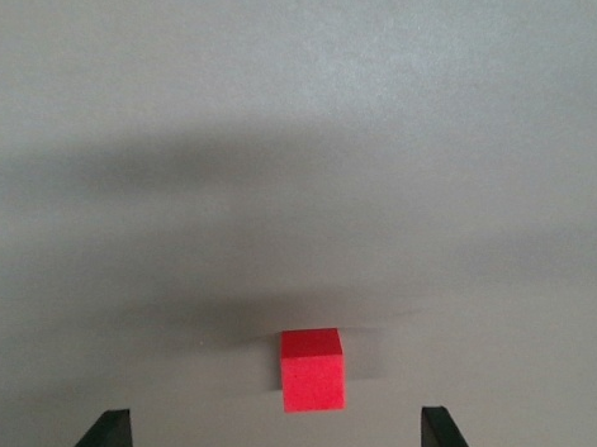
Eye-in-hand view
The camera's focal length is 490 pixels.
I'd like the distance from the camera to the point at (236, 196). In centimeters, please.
Around 28.1 centimeters.
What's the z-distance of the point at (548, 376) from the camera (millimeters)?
Depth: 311 millimeters.
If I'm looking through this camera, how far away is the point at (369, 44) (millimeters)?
About 263 millimeters from the camera.
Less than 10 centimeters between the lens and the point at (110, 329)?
no
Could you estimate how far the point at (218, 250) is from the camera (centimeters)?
Maybe 28.8 centimeters.
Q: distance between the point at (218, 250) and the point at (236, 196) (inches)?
Just about 1.3 inches.
